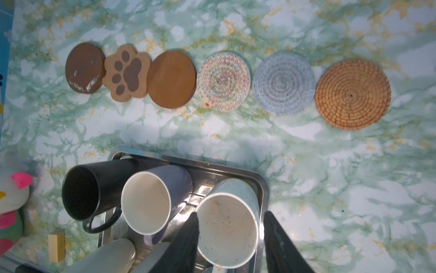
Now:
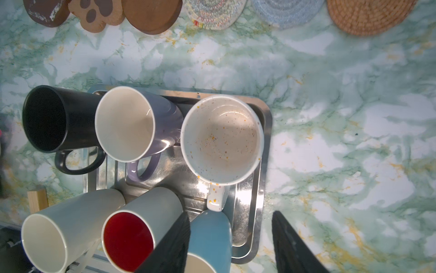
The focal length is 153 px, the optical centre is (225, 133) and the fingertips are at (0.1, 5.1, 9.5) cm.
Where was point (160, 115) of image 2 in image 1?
[174, 186]
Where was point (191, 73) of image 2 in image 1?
[201, 144]
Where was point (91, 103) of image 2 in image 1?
[116, 171]
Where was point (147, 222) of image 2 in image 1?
out of view
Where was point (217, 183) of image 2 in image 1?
[220, 265]
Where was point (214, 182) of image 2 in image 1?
[217, 263]
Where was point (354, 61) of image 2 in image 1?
[338, 148]
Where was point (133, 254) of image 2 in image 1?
out of view
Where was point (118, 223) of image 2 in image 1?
out of view
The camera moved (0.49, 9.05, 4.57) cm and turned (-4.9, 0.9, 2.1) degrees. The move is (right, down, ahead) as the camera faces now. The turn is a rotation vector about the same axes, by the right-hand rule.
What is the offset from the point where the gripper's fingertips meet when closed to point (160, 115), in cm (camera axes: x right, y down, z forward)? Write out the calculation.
Match in image 1: (174, 186)
Lens distortion: small, but non-square pixels can throw off triangulation
Depth by eye ≈ 19.4 cm
Right of the camera = (x − centre x) × depth ÷ focal length = (160 − 225) × 19.4 ÷ 153 = -8.2 cm
Down from the camera = (y − centre y) × depth ÷ focal length = (115 − 133) × 19.4 ÷ 153 = -2.3 cm
From the fingertips = (right, down, depth) − fingertips = (-8.2, -2.3, 19.4) − (0.1, 5.1, 9.5) = (-8.3, -7.4, 9.9) cm
Would closing now pinch that exact spot? no
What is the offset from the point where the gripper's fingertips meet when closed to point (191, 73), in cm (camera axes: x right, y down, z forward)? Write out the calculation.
Match in image 1: (201, 144)
Lens distortion: small, but non-square pixels can throw off triangulation
Depth by eye ≈ 25.9 cm
Right of the camera ≈ -5.8 cm
Down from the camera ≈ -9.5 cm
From the fingertips = (right, down, depth) − fingertips = (-5.8, -9.5, 25.9) − (0.1, 5.1, 9.5) = (-5.9, -14.6, 16.4) cm
Would closing now pinch that exact spot? no
